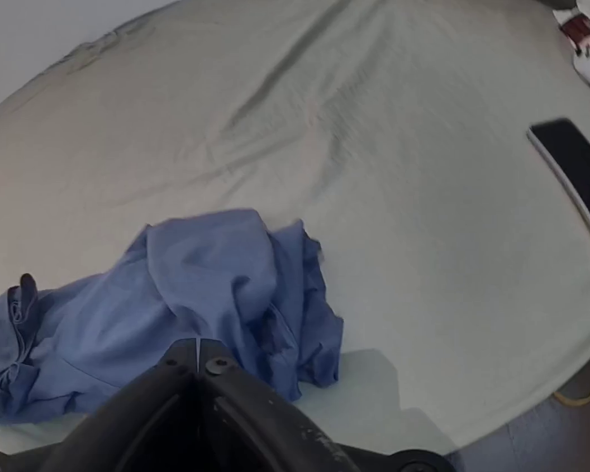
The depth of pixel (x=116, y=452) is five centimetres.
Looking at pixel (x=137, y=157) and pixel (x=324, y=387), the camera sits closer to pixel (x=324, y=387).
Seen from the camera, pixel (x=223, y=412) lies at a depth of seven centimetres.
